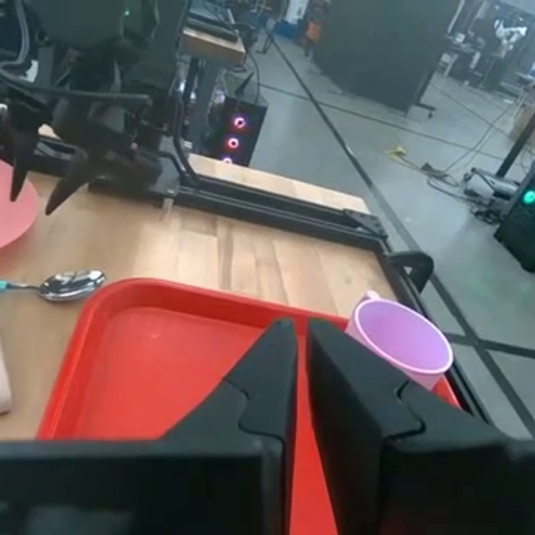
Prompt: Would a small leftward shift of the gripper, as seen by the wrist camera, take it toward or away from the cup?
Response: away from

Prompt: Do you agree or disagree: the gripper isn't to the left of the cup in the wrist camera image.
Response: disagree

Prompt: Is the tray at pixel x=165, y=333 neither left of the centre nor in the exact middle of the photo?
Response: no

